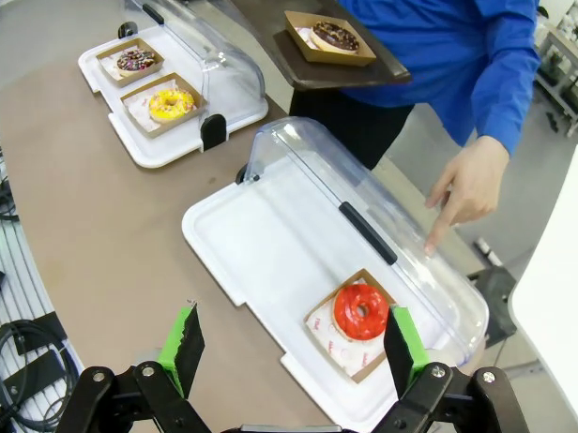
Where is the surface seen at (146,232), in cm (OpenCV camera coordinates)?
(-23.9, 2.7, 53.6)

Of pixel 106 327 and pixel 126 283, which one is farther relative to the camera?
pixel 126 283

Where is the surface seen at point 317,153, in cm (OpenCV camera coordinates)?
(3.9, -8.5, 45.2)

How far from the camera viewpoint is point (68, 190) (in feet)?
1.759

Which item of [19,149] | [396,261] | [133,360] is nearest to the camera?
[396,261]

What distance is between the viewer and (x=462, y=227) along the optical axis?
1868 millimetres

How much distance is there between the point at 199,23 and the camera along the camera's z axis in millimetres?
559

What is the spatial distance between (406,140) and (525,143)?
1.449 meters

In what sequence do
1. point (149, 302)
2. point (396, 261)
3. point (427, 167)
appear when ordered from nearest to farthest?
point (396, 261) < point (149, 302) < point (427, 167)

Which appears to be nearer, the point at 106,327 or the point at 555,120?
the point at 106,327

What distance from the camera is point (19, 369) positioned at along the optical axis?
46.5 centimetres

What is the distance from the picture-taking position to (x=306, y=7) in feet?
1.956

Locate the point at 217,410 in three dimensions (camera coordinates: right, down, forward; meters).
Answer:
(-0.104, 0.281, 0.428)

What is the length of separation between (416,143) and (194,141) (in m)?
1.719

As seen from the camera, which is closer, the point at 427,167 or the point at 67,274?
the point at 67,274

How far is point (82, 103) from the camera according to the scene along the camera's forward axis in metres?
0.636

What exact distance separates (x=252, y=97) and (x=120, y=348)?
1.687 feet

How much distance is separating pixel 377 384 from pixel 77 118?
0.780 metres

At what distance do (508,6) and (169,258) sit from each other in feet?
2.384

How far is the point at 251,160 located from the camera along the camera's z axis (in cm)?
52.7

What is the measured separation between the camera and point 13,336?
489mm

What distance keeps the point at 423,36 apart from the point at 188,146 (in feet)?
1.653

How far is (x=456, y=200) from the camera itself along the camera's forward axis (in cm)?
39.3
